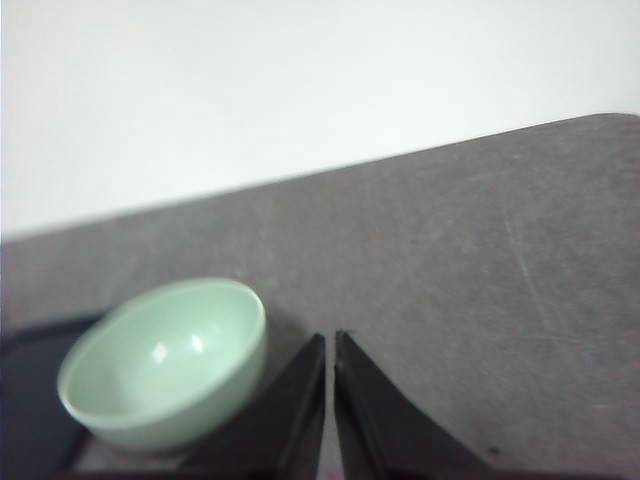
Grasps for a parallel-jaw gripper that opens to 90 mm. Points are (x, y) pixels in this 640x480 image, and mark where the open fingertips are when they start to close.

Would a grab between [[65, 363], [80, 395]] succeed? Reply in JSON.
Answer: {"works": false, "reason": "finger_hits_object"}

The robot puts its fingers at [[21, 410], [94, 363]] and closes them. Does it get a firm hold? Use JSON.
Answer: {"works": false, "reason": "finger_hits_object"}

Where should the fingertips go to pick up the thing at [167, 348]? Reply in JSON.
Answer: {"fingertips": [[52, 455], [132, 396]]}

